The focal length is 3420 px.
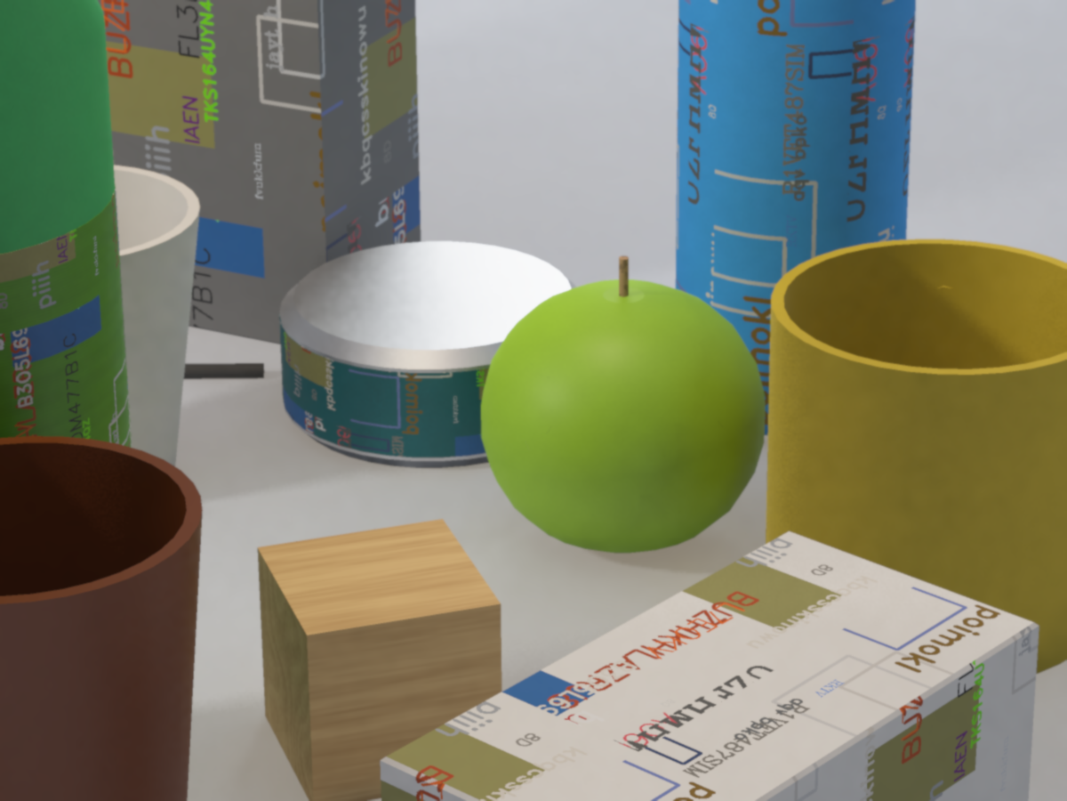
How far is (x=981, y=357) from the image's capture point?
2.831 ft

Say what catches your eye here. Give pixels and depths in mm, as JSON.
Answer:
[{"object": "cube", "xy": [371, 649], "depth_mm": 754}, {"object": "can", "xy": [404, 347], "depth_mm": 913}]

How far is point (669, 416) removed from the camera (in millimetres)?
841

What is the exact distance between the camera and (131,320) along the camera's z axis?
2.863 feet

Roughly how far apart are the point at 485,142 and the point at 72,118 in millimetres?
489

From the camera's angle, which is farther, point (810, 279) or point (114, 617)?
point (810, 279)

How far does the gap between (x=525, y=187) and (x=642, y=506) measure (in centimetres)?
28.8

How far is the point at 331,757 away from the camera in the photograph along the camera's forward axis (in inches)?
30.01

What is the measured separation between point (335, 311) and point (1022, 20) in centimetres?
42.6

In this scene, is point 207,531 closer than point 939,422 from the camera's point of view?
No

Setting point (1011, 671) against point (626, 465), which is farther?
point (626, 465)

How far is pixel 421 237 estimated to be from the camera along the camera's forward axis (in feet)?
3.538

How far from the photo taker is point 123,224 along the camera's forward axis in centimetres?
92.0

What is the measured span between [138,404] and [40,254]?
214mm

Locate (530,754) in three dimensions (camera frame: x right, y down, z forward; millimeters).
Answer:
(-1, 67, 648)

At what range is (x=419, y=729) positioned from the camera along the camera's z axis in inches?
30.18

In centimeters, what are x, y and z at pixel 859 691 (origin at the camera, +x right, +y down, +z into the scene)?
(6.4, 5.7, 66.8)

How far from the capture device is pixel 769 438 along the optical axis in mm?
830
